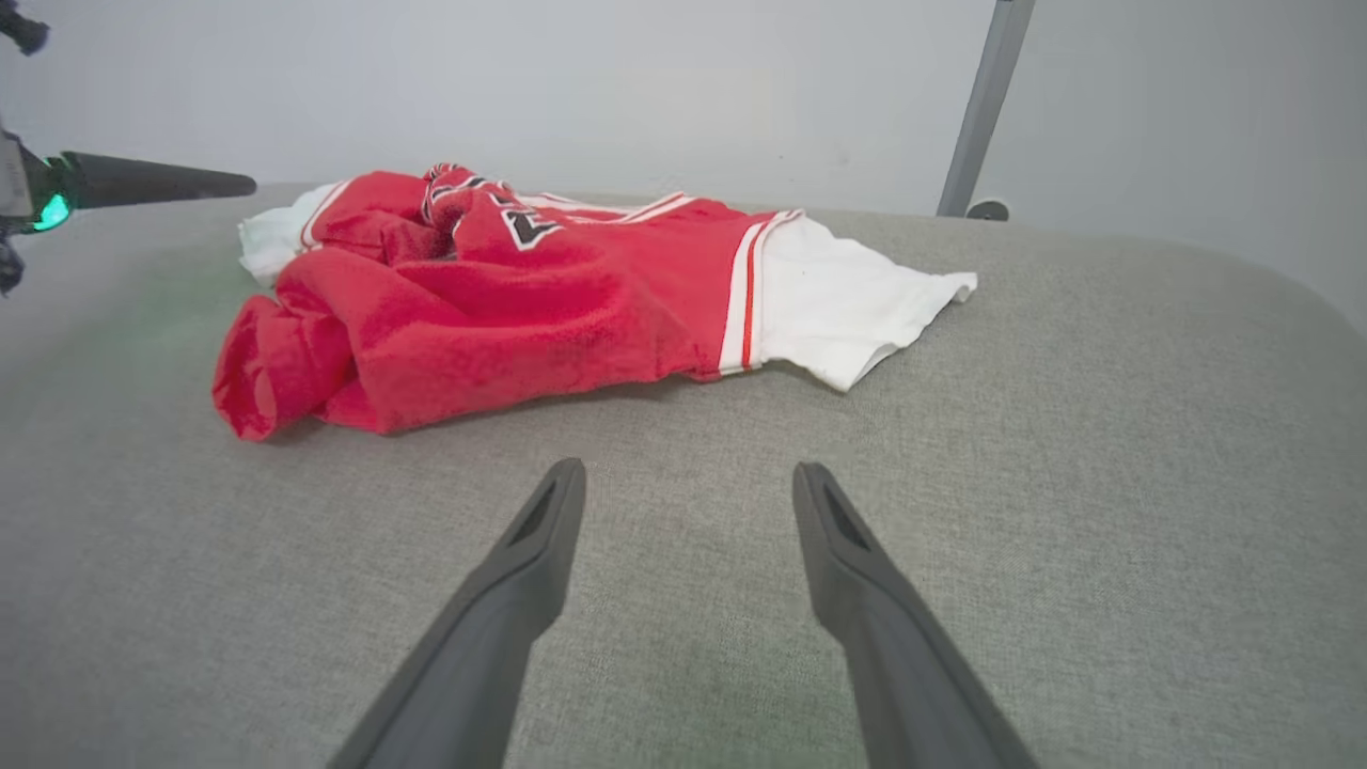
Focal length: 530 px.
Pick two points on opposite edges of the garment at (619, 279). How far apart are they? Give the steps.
Physical span ≈ 34.7 cm
Opposite edges: (239, 314), (884, 255)
Span in the image = √((884 - 239)² + (314 - 255)²) = 648 px
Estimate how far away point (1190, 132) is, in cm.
45.2
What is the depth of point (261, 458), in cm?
24.2
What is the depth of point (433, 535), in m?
0.210
